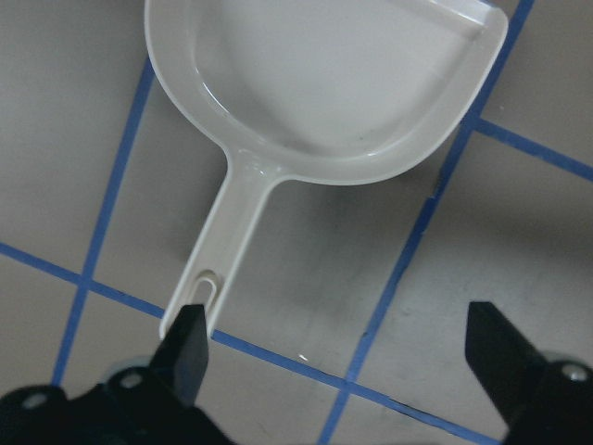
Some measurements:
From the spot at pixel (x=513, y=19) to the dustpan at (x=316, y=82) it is 15.5 cm.
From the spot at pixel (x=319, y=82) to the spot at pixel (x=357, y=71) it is 2.9 cm.
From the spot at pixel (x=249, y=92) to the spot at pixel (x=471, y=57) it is 16.5 cm.
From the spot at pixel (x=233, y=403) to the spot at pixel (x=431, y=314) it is 18.1 cm.
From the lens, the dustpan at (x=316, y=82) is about 31.6 cm away.
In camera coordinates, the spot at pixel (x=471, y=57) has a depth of 31.2 cm.
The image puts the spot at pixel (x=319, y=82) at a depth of 31.6 cm.
